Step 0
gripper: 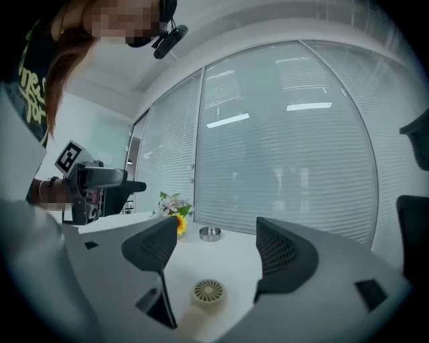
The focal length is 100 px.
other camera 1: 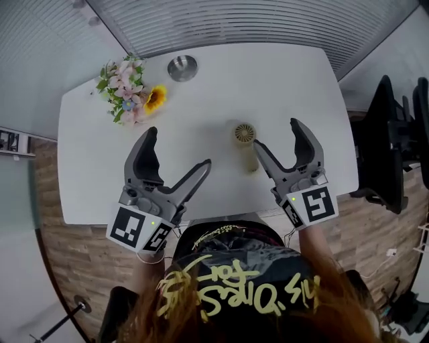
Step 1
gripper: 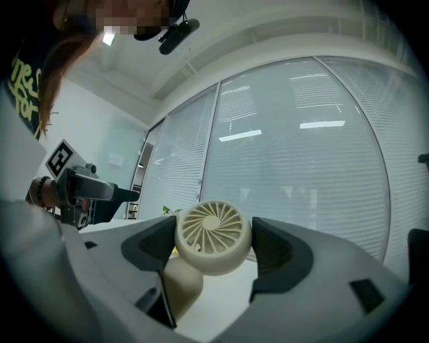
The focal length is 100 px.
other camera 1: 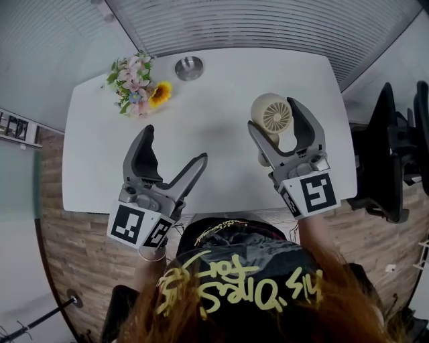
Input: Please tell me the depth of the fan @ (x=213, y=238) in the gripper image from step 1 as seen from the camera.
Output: Approx. 6.8 centimeters
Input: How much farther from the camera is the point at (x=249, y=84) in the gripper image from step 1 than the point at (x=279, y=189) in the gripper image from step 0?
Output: 32.0 centimeters
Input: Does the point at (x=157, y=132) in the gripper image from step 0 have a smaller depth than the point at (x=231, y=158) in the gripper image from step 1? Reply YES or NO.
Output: NO
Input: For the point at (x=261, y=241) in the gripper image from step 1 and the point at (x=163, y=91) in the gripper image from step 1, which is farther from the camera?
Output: The point at (x=163, y=91) in the gripper image from step 1
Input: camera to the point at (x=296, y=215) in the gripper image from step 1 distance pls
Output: Approx. 33.8 centimeters
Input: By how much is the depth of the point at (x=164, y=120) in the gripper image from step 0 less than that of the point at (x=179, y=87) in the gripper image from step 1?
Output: 85.7 centimeters
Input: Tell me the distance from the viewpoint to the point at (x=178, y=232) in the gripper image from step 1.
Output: Approx. 7.0 centimeters
